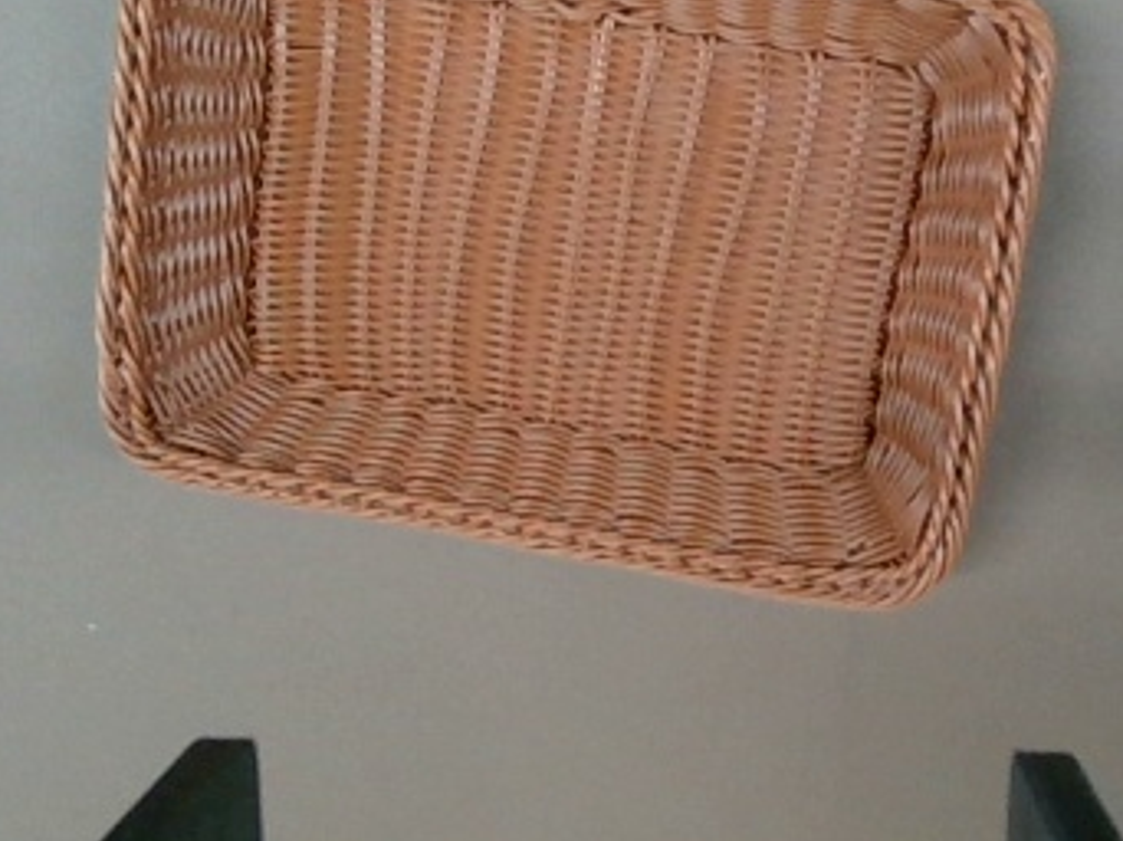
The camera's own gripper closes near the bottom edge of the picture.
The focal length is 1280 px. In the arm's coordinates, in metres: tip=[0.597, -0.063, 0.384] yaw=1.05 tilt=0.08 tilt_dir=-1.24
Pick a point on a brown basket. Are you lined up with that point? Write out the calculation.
Brown basket: pixel (563, 225)
Going straight down, the gripper lands at: (741, 351)
Offset right in the image ≈ -0.074 m
Offset up in the image ≈ 0.054 m
Image right, in the arm's axes = (cos(yaw), sin(yaw)) = (cos(1.05), sin(1.05)) = (0.498, 0.867)
Image up, in the arm's axes = (-sin(yaw), cos(yaw)) = (-0.867, 0.498)
Move = offset right × image right + offset up × image up = -0.074 × (0.498, 0.867) + 0.054 × (-0.867, 0.498) = (-0.084, -0.037) m
Goal = tip + move = (0.597, -0.063) + (-0.084, -0.037) = (0.513, -0.100) m
Distance to move = √((-0.084)² + (-0.037)²) = 0.092 m
Lined up (within 0.02 m)? 0.092 ≥ 0.02, so no
